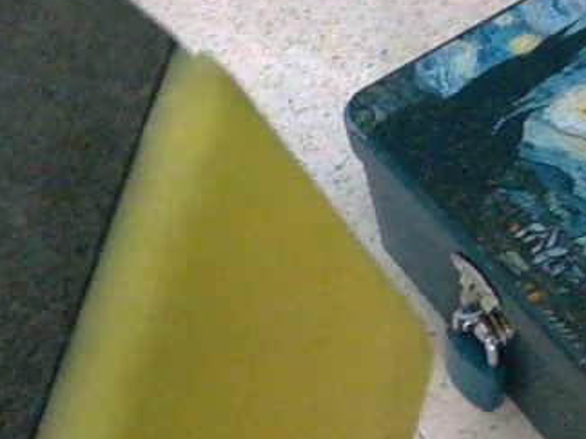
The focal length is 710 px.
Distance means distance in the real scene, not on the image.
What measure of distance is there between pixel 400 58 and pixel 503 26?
125 mm

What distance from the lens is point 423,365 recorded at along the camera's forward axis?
0.067 m

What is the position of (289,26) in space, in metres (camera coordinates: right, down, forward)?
(-0.002, -0.114, 0.432)

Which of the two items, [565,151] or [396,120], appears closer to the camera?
[565,151]

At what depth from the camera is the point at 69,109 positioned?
4.3 cm

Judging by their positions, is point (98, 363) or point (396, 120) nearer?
point (98, 363)

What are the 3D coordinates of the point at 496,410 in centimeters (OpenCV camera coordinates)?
(7.2, 6.8, 24.8)

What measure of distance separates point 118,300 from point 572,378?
16.4 centimetres

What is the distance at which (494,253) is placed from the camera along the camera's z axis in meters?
0.202

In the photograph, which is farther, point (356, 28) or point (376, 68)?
point (356, 28)

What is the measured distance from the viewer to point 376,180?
0.830 feet

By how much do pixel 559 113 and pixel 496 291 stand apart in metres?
0.067

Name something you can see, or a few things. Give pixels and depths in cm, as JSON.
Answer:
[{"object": "small blue padlock", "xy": [479, 358], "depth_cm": 23.2}]

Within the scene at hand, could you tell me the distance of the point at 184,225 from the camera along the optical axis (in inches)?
1.73

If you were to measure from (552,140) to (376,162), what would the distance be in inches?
2.21

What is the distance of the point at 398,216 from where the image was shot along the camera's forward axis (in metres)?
0.259

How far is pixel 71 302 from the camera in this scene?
4.2 centimetres

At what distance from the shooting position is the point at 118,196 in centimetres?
4.4
